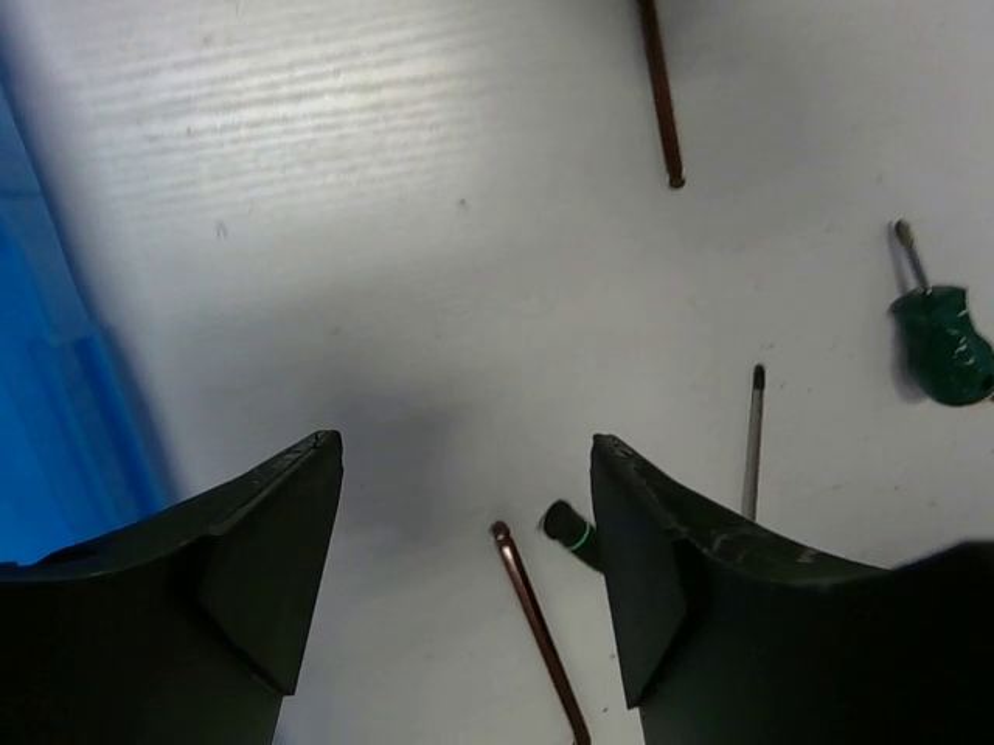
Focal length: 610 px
**Question:** sideways move needed to align with the stubby green-handled screwdriver (cm)? Count right as positive.
**Answer:** 22.8

**Question:** How far must the arm move sideways so the gripper is aligned with the blue bin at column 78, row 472 (cm)? Positive means right.
**Answer:** -11.6

**Question:** what's the forward distance to the blue bin from the fingertips along the tool axis
Measure in cm.
**Answer:** 1.0

**Question:** How far forward must the end effector still travel before its fingertips draw even with the stubby green-handled screwdriver (cm)?
**Answer:** 11.0

